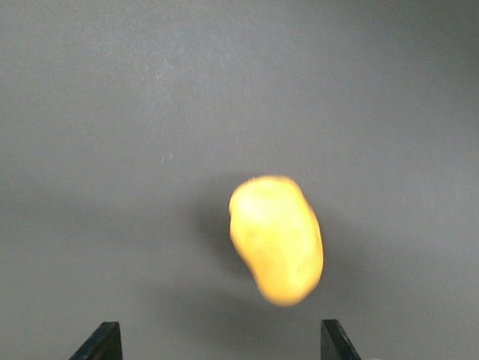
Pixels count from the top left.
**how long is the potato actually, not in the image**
8.9 centimetres

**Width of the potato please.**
5.8 centimetres

